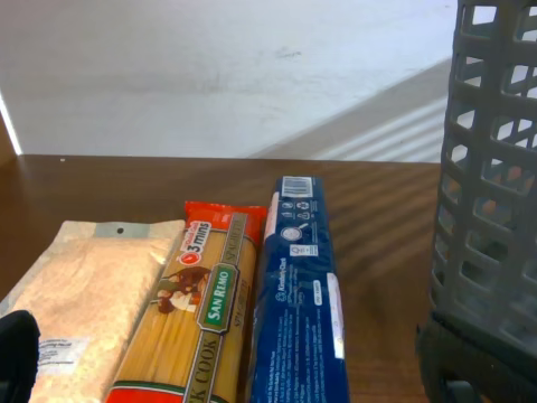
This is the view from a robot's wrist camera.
**Question:** In the end effector's frame, what displacement reaches the orange spaghetti pack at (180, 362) (millimetres)? Reply in plain English.
**Answer:** 42 mm to the left, 140 mm down and 108 mm forward in the hand's frame.

